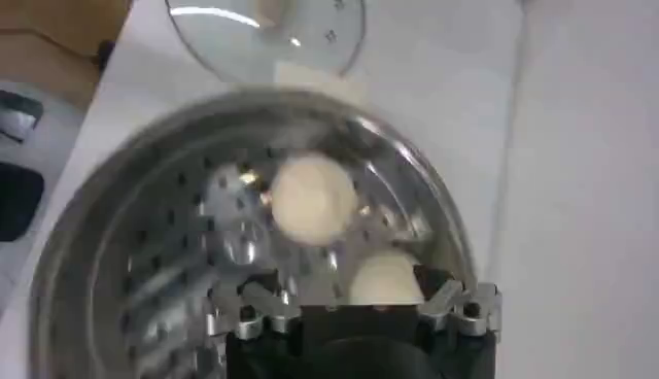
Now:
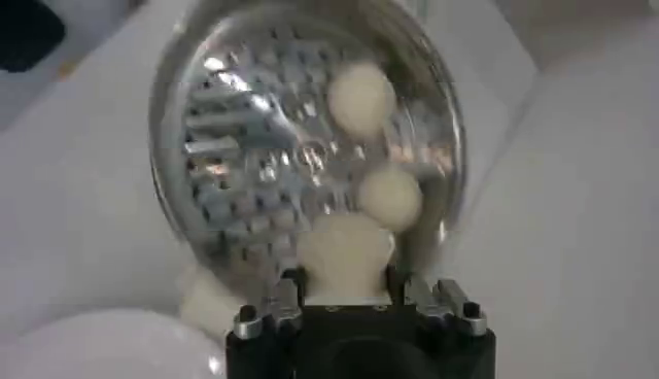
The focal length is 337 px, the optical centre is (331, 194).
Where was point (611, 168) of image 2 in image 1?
out of view
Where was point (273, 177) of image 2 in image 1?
hidden
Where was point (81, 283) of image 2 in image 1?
out of view
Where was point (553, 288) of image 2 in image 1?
[640, 303]
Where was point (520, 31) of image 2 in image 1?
out of view
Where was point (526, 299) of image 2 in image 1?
[608, 320]
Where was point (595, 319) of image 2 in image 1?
out of view
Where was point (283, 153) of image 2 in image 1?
hidden
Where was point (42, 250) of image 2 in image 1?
out of view
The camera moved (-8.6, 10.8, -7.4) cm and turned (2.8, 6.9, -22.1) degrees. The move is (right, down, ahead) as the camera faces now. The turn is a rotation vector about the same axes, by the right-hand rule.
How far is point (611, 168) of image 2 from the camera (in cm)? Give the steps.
Match in image 1: out of view, so can't triangulate
Estimated depth: about 48.8 cm
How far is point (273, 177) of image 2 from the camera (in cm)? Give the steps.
Match in image 1: hidden, so can't triangulate
Estimated depth: about 33.1 cm
